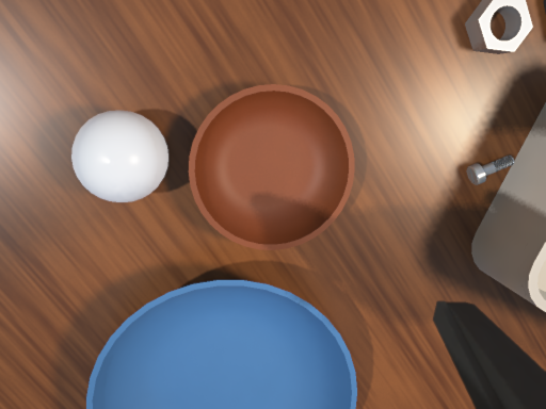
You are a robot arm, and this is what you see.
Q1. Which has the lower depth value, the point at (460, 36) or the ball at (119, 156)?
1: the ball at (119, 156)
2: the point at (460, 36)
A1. 1

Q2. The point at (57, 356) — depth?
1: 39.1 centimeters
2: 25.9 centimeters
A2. 2

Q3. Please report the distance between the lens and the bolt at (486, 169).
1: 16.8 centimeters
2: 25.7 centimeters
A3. 2

